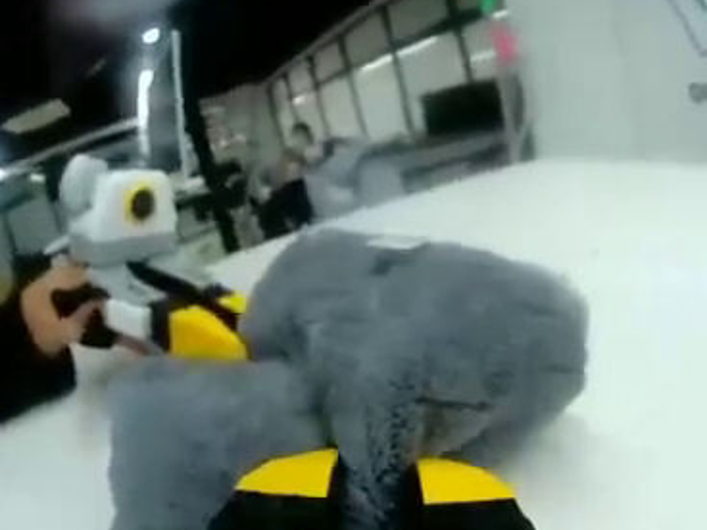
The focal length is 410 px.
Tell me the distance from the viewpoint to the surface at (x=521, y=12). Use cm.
approximately 210.3 centimetres
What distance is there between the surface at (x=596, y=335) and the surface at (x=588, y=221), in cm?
approximately 25.2 centimetres
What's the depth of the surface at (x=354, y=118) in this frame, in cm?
approximately 486.4 centimetres
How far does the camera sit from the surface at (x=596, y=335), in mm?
approximately 217 millimetres
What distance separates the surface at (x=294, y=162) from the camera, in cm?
approximately 340.3 centimetres
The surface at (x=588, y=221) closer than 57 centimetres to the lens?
yes
